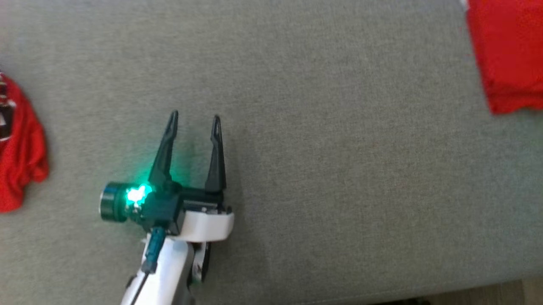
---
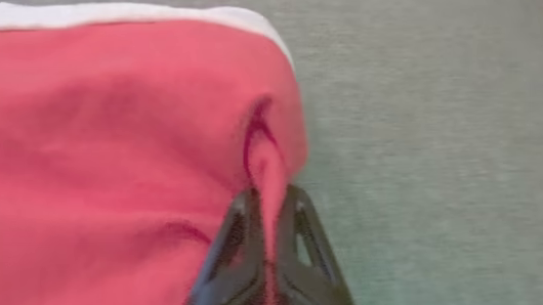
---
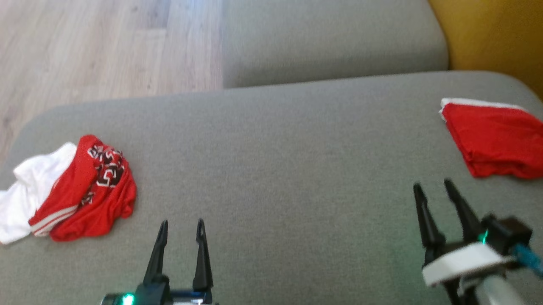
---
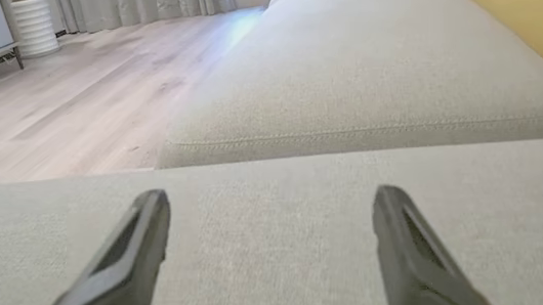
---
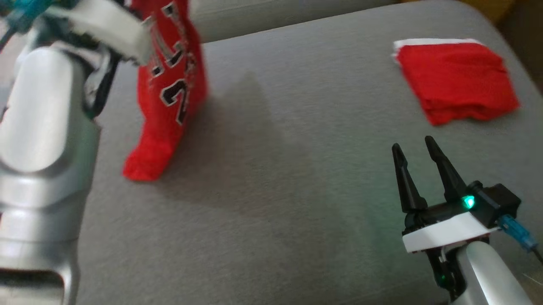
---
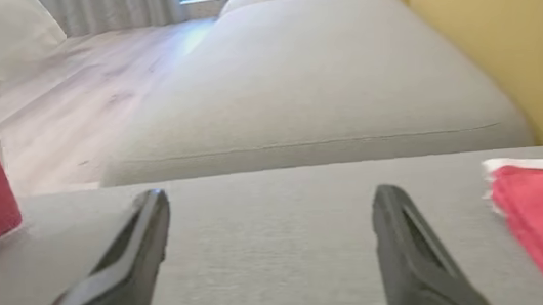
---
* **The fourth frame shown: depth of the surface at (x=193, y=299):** 287 millimeters.
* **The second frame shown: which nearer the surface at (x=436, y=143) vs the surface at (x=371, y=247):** The surface at (x=371, y=247).
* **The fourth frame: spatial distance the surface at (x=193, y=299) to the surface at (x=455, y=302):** 231 millimeters.
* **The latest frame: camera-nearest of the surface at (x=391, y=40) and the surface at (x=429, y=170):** The surface at (x=429, y=170).
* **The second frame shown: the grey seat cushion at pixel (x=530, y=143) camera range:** 211 millimeters.
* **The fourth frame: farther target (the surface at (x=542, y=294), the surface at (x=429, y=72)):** The surface at (x=429, y=72).
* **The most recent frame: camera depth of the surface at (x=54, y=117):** 2004 millimeters.
